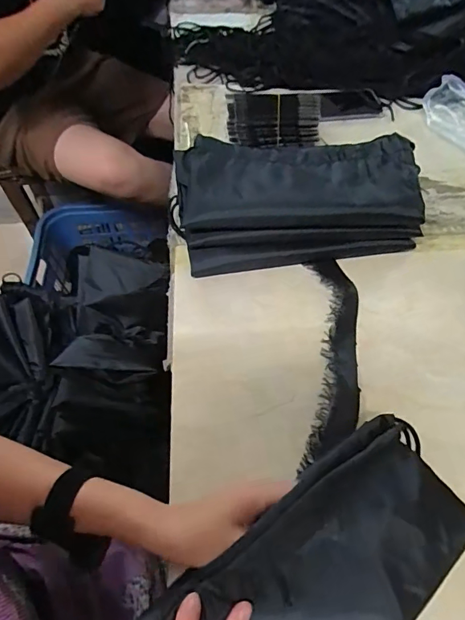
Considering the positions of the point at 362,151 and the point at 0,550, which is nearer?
the point at 0,550

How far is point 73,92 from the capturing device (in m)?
1.04

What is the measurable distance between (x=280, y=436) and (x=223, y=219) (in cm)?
24.6

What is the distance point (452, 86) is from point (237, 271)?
0.48 meters

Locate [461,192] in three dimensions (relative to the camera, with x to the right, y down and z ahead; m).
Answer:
(0.328, -0.168, 0.622)

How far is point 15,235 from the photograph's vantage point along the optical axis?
158.1 centimetres

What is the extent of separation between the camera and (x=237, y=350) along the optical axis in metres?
0.47

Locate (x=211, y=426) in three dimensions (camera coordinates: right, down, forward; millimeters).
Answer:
(-20, 114, 425)

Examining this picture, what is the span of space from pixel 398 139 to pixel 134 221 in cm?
89.3

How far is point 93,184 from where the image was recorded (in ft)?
2.92

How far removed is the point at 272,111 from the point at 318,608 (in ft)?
1.74

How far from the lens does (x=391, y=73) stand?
0.76 m

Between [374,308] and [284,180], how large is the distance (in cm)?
18.7

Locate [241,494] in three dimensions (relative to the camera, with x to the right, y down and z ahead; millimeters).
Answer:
(7, 141, 333)

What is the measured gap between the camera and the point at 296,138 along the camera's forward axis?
59.2cm

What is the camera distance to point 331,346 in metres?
0.47

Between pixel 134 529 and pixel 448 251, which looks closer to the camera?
pixel 134 529

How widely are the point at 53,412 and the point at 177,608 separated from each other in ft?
1.12

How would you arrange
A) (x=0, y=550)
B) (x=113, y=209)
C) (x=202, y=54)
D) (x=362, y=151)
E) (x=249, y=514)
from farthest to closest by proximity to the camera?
(x=113, y=209), (x=202, y=54), (x=362, y=151), (x=0, y=550), (x=249, y=514)

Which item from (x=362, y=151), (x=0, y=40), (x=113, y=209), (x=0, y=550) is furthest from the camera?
(x=113, y=209)

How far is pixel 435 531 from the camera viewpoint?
31.2 cm

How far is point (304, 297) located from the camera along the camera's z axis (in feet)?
1.64

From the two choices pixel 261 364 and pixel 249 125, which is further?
pixel 249 125
